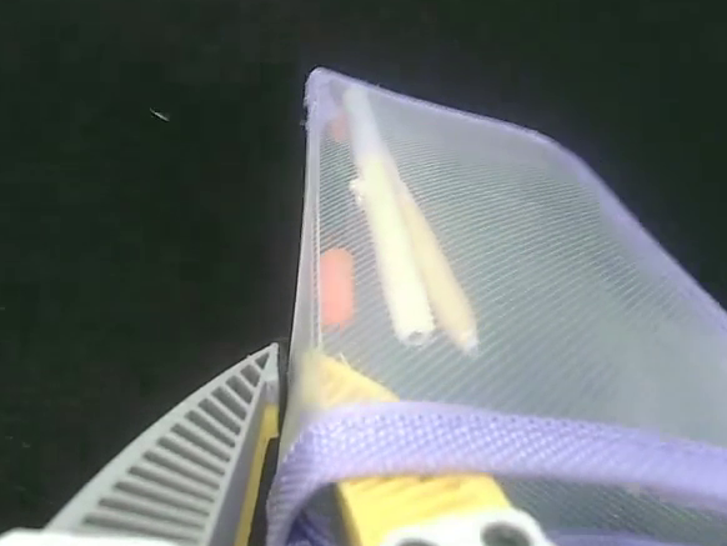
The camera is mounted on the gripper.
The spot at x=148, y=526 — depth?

Approximately 0.081 m

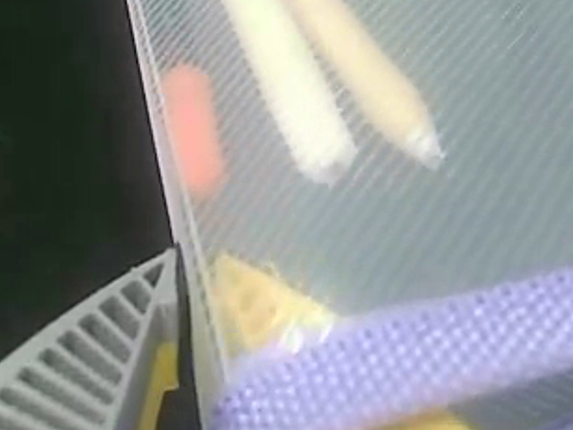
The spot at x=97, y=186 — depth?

Approximately 0.246 m

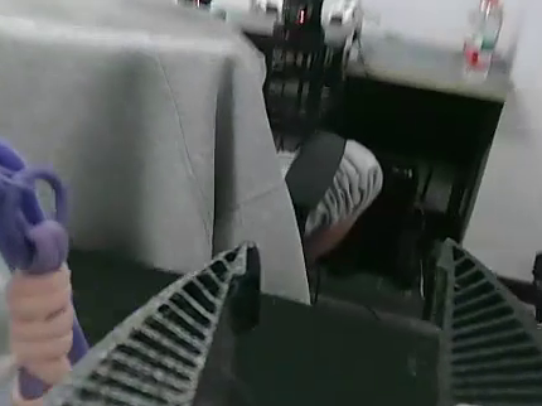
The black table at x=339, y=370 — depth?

Approximately 0.373 m

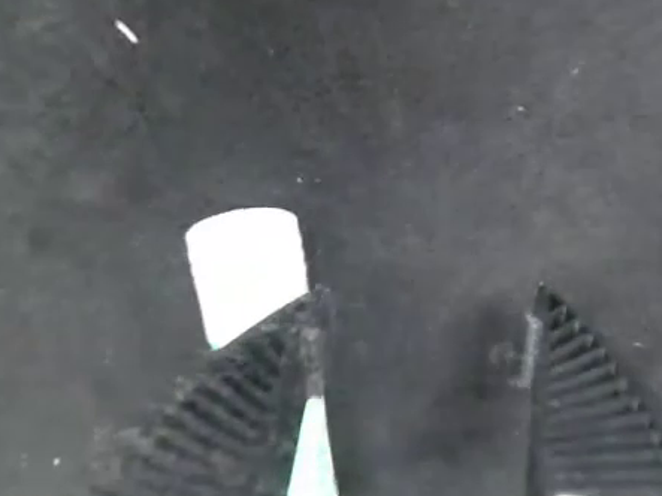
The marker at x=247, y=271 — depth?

Approximately 0.143 m

